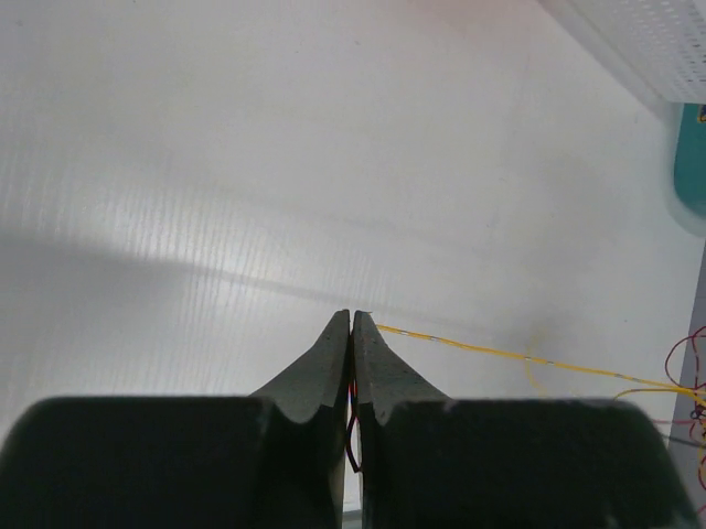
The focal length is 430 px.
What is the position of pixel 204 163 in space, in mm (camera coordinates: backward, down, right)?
(-226, -60, -71)

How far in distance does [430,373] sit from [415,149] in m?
0.169

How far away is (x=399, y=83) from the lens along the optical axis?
28.7cm

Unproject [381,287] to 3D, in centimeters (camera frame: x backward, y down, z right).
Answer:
(-29.7, 0.8, 2.8)

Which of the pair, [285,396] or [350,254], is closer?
[285,396]

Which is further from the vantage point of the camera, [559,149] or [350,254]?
[559,149]

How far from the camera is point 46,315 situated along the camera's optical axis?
0.196m

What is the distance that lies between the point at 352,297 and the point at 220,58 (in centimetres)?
15.9

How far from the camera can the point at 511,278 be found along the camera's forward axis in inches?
14.66

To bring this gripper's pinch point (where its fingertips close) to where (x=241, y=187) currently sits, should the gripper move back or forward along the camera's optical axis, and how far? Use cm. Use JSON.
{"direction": "forward", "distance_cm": 8.9}

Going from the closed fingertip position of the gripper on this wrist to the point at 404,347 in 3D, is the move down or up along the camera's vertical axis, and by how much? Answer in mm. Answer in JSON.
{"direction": "down", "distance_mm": 35}

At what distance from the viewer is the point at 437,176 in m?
0.314

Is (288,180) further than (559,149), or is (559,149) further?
(559,149)

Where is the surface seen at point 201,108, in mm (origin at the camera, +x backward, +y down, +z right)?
(-223, -88, -72)

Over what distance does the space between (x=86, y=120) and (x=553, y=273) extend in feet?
1.272

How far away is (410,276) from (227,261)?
0.135 meters

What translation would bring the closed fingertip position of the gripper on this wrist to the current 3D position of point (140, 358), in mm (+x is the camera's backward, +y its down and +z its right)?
(-70, 25, -99)

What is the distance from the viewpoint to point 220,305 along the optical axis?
0.782 ft

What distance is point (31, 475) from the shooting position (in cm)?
3.0

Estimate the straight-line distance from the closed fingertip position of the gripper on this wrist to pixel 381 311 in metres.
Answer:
0.153

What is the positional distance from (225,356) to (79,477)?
220 millimetres

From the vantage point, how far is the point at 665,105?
45.7cm

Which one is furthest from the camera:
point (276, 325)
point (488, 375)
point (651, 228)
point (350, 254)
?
point (651, 228)

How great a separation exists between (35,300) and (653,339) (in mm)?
641

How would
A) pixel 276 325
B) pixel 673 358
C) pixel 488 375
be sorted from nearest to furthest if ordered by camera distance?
pixel 276 325 < pixel 488 375 < pixel 673 358

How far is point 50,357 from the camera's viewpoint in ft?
0.651

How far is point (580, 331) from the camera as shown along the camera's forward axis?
0.441m
